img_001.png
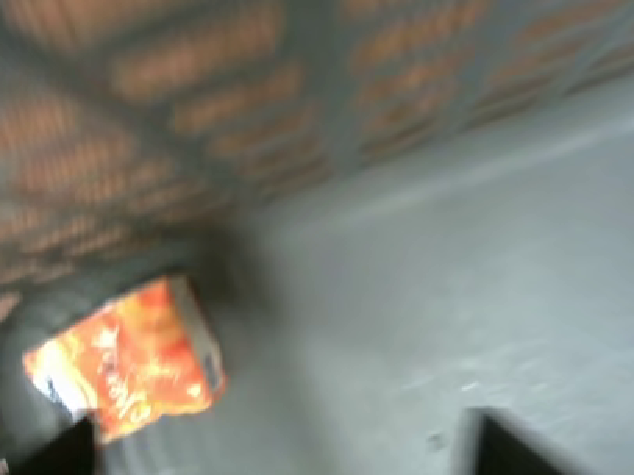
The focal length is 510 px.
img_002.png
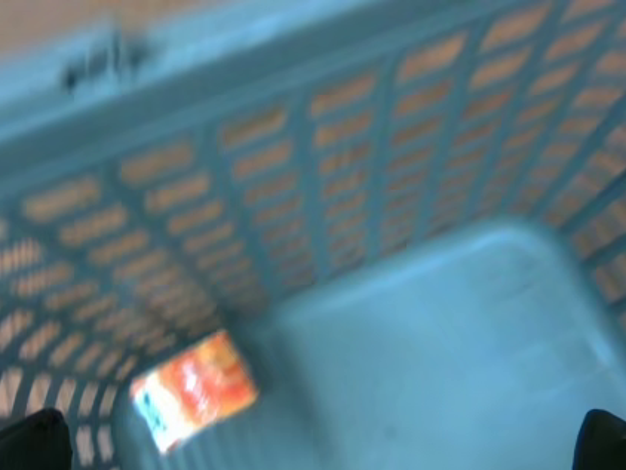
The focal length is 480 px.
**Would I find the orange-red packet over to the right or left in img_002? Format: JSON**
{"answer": "left"}

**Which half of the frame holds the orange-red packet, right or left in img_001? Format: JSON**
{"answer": "left"}

